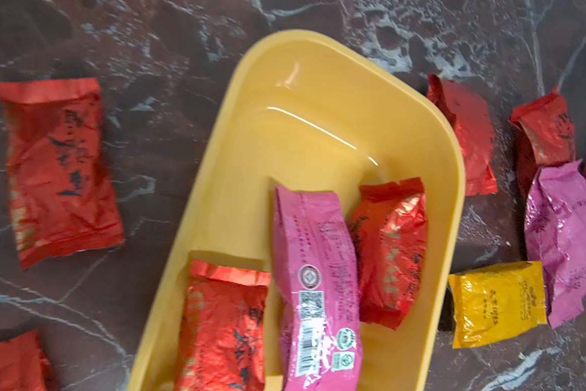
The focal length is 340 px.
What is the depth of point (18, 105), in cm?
18.7
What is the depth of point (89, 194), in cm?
18.0
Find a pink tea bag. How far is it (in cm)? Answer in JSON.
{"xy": [316, 272], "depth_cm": 21.4}
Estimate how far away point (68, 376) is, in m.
0.20
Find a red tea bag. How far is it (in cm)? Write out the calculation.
Location: (66, 218)
Opposite edges: (43, 81), (71, 253)
Size in the image = √((71 - 43)² + (253 - 81)²) = 174 px
True size ≈ 9.5 cm
Distance from the camera = focal length × true size / size in the image = 340 × 9.5 / 174 = 18.6 cm
